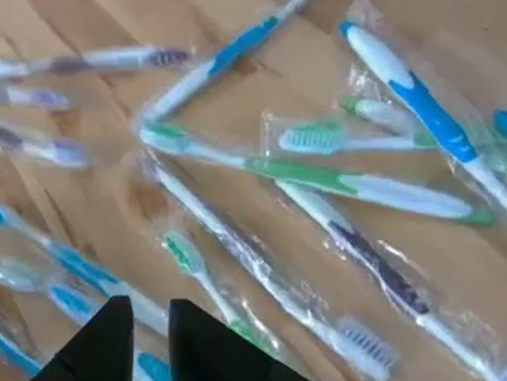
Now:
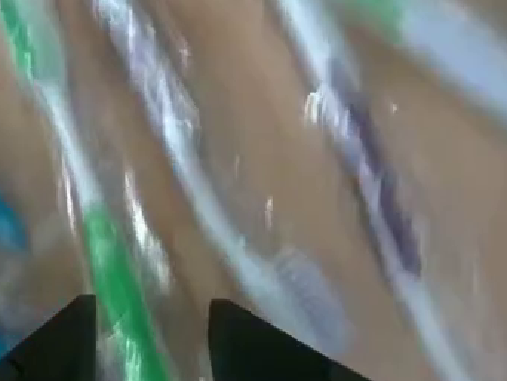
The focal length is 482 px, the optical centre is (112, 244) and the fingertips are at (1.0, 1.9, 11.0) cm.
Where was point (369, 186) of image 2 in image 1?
[372, 268]
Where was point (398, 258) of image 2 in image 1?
[410, 306]
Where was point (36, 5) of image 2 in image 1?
[184, 240]
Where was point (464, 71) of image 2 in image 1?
[402, 204]
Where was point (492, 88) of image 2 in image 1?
[422, 207]
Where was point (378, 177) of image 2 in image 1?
[379, 265]
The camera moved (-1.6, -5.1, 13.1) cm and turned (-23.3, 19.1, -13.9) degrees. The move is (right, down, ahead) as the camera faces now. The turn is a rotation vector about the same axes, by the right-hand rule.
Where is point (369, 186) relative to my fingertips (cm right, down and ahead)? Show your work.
Same point in image 1: (372, 268)
Lens distortion: small
Corrected for the turn = (372, 268) rotated by (23.3, -19.1, 13.9) degrees = (207, 114)
Disparity in x = 207 − 369 = -162 px
Pixels from centre = 207 − 112 = 95 px
Depth = (focal length × move right − pixels from centre × move ahead) / disparity = (482 × (-1.6) − 95 × 13.1) / (-162) = (-771.2 − 1244.5) / (-162) = -2015.7 / (-162) = 12.4 cm
Right of the camera = (x − centre x) × depth / focal length = (369 − 112) × 12.4 / 482 = 6.6 cm
Down from the camera = (y − centre y) × depth / focal length = (186 − 244) × 12.4 / 482 = -1.5 cm
Offset = (right, down, depth) − fingertips = (6.6, -1.5, 12.4) − (1.0, 1.9, 11.0) = (5.6, -3.4, 1.4) cm
Between the fingers? no
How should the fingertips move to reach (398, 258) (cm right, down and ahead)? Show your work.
Same point in image 1: (410, 306)
Lens distortion: small
Corrected for the turn = (410, 306) rotated by (23.3, -19.1, 13.9) degrees = (223, 156)
Disparity in x = 223 − 398 = -175 px
Pixels from centre = 223 − 112 = 111 px
Depth = (focal length × move right − pixels from centre × move ahead) / disparity = (482 × (-1.6) − 111 × 13.1) / (-175) = (-771.2 − 1454.1) / (-175) = -2225.3 / (-175) = 12.7 cm
Right of the camera = (x − centre x) × depth / focal length = (398 − 112) × 12.7 / 482 = 7.5 cm
Down from the camera = (y − centre y) × depth / focal length = (258 − 244) × 12.7 / 482 = 0.4 cm
Offset = (right, down, depth) − fingertips = (7.5, 0.4, 12.7) − (1.0, 1.9, 11.0) = (6.5, -1.5, 1.7) cm
Between the fingers? no
